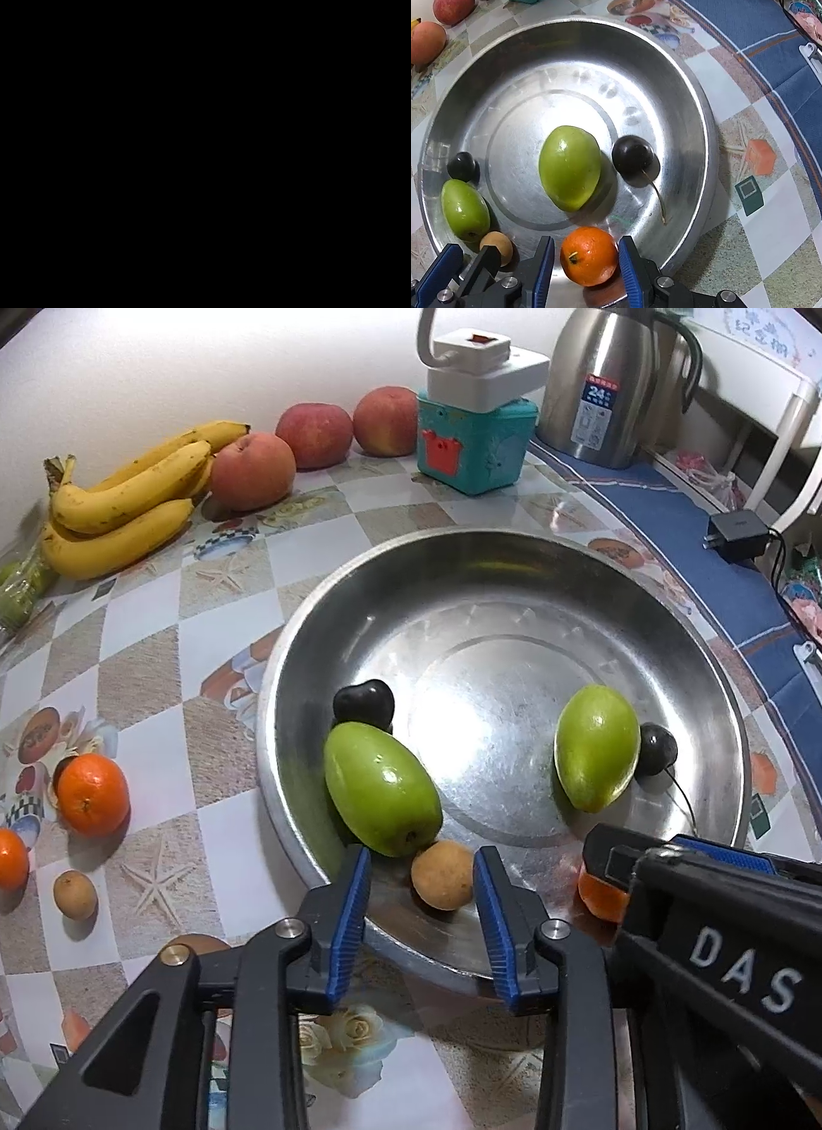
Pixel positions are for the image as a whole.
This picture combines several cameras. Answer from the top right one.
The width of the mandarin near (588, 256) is 31 millimetres.
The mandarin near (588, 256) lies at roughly 103 millimetres from the camera.
